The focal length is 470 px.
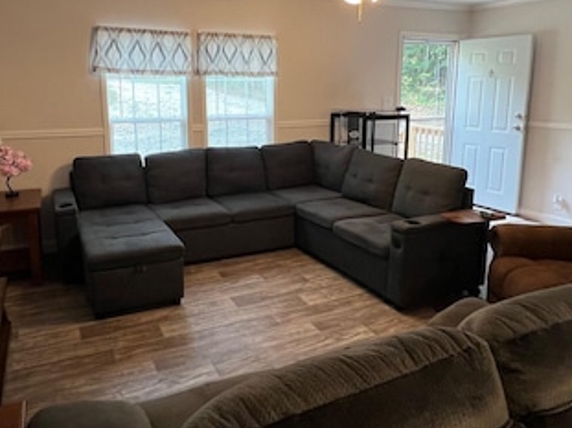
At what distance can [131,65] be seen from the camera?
3.85 meters

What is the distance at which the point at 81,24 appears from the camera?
11.9 feet

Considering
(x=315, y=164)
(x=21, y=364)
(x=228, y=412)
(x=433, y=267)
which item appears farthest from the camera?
(x=315, y=164)

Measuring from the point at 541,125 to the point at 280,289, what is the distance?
11.5ft

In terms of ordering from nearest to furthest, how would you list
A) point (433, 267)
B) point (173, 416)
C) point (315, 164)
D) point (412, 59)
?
point (173, 416)
point (433, 267)
point (315, 164)
point (412, 59)

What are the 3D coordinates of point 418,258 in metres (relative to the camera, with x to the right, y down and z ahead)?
(0.83, 0.25, 3.10)

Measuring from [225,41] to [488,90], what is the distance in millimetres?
3107

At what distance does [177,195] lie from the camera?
4053 mm

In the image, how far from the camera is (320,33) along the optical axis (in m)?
4.78

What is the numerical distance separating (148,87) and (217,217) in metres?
1.41

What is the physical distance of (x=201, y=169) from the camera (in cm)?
418

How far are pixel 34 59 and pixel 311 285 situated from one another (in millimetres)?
2849

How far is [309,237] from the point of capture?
4.00 m

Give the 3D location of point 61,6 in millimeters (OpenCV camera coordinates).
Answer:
(-1845, -1711, 3512)

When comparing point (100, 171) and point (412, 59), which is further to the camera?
point (412, 59)

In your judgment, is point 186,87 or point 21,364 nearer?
point 21,364

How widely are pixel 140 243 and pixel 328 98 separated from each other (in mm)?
2886

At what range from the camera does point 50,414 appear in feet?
4.37

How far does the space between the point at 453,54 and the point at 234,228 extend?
3754 mm

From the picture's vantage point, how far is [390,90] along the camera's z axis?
5373 millimetres

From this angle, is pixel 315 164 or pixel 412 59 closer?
pixel 315 164

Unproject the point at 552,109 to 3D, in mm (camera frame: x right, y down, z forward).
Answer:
(2736, -1124, 4932)

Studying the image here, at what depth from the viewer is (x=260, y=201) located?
4140 mm
